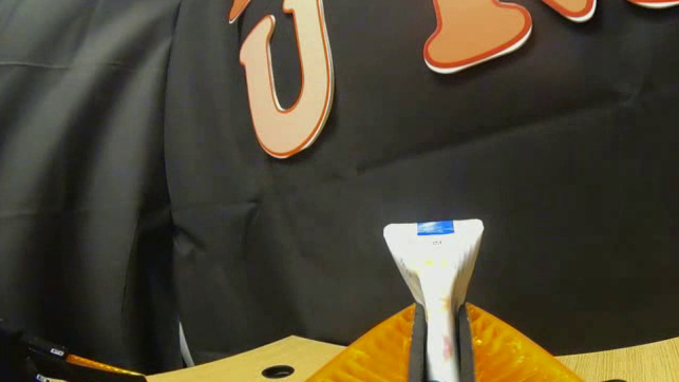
Question: How distant is pixel x=674, y=208 from pixel x=660, y=71? In cm, please. Tell me briefly.
Answer: About 12.5 cm apart.

Question: How far off is pixel x=445, y=198 from whoever took this picture? In cm, please. Tell me briefly.
Answer: 31.2 cm.

Question: Is distance camera to pixel x=623, y=194 smaller than 38 cm? (yes/no)
Answer: yes

